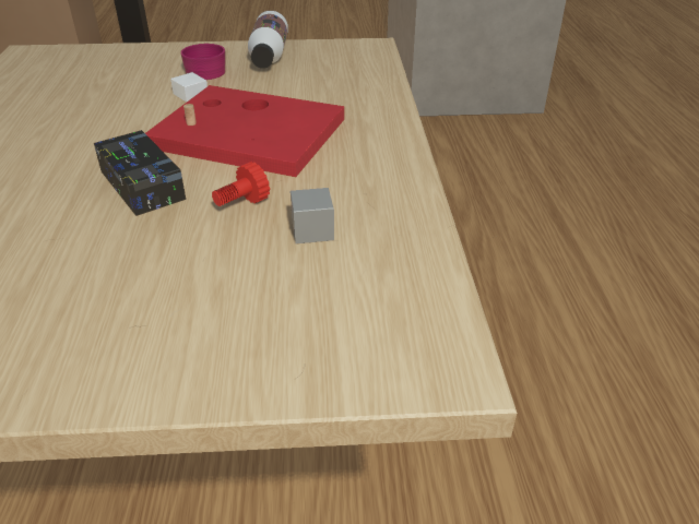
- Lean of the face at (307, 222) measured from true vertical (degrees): 0
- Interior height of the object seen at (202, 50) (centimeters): 2
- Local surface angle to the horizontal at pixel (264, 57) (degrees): 89
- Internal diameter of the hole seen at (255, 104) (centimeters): 3
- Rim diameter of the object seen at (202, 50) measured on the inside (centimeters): 5
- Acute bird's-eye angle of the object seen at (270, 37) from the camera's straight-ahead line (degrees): 1
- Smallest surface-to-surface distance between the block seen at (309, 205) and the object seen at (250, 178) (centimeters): 4
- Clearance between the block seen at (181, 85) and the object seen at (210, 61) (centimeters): 2
